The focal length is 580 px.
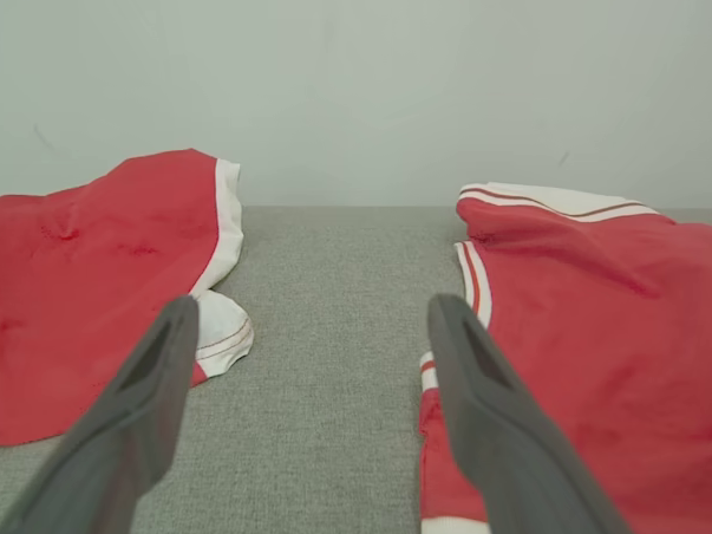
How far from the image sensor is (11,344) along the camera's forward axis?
282 mm

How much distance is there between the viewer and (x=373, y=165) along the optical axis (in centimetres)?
64.3

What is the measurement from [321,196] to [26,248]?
13.78 inches

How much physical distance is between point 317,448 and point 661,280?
227 millimetres

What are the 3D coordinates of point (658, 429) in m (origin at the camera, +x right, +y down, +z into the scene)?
(0.131, 0.070, 0.252)

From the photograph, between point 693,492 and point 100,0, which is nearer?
point 693,492

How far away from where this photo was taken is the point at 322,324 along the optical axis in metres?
0.315

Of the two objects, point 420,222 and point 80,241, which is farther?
point 420,222

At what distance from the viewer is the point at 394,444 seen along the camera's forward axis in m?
0.245

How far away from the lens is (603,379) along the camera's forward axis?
0.272 meters

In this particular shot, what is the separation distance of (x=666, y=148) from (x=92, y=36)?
0.624m

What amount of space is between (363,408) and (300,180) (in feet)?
1.376

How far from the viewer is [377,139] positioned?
632 mm

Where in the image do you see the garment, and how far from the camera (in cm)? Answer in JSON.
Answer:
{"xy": [672, 357], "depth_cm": 28.3}

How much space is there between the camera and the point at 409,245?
1.341 feet

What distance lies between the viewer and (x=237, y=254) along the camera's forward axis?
14.89 inches

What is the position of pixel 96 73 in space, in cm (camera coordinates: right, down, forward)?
(-26.9, -20.1, 57.9)
